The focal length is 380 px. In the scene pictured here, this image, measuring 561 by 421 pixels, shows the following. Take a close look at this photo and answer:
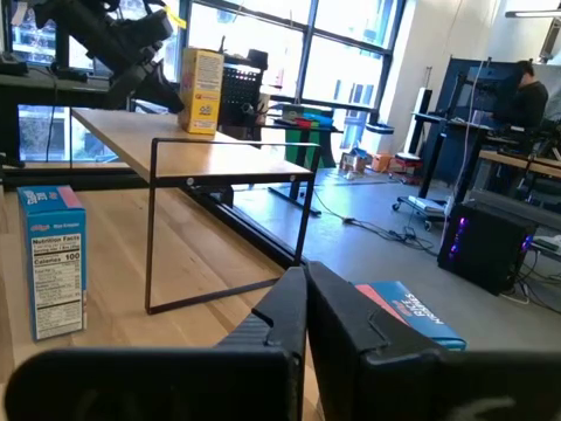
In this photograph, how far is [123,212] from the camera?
0.622 m

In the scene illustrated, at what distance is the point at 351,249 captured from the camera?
289.5 centimetres

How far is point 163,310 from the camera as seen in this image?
0.398 m

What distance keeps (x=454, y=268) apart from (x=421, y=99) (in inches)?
121.52

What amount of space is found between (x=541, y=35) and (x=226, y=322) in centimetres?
520.2

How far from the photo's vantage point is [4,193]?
606mm

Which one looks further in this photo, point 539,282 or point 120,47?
point 539,282

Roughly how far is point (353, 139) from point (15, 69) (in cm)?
451.7

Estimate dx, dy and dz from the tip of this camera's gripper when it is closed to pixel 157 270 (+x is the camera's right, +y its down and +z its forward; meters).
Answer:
(-0.163, 0.057, 0.362)

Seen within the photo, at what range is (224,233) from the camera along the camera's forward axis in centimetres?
61.6

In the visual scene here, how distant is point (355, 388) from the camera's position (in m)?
0.062

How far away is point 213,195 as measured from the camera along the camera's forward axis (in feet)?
2.351

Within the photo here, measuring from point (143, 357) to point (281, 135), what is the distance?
10.511 ft

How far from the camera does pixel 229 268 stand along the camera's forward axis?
50.9 cm

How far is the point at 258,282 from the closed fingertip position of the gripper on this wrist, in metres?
0.383

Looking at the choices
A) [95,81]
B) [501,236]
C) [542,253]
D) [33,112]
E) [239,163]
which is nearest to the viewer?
[239,163]

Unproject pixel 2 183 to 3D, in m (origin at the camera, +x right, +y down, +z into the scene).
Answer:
(-0.452, -0.045, 0.599)

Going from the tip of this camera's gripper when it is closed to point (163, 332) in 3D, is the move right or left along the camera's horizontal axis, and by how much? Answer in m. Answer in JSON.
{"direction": "left", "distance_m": 0.123}

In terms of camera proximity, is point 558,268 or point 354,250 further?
point 558,268

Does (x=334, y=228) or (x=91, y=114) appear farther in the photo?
(x=334, y=228)

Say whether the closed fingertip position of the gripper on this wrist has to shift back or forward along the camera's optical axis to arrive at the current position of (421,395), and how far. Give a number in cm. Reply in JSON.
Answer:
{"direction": "back", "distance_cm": 6.9}

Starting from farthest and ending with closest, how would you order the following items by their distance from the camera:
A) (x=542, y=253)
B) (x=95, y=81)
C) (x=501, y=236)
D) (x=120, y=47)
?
(x=542, y=253)
(x=501, y=236)
(x=95, y=81)
(x=120, y=47)

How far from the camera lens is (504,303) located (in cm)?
245.3

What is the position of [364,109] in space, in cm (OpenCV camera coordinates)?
(109.9, -133.7, 502.4)

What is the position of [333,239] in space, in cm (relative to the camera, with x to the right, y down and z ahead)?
(41.8, 22.5, 301.1)

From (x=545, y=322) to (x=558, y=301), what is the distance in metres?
0.419

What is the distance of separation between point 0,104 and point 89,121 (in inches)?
22.45
